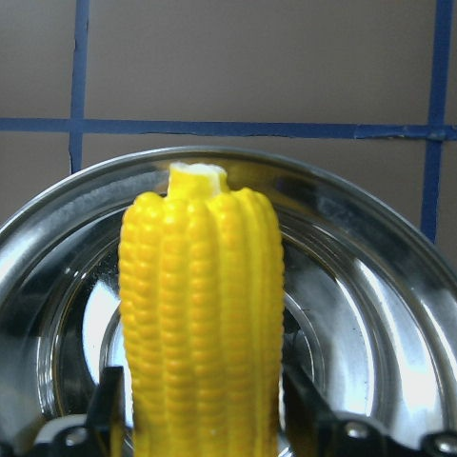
Operator: The gripper needs to line up with the lid near (379, 328); what side-to-side move does that take?
Robot: Right by 86 mm
Operator: After a 30 mm push forward along its pointing axis, is the end effector still shy of the lid near (379, 328)?
Robot: Yes
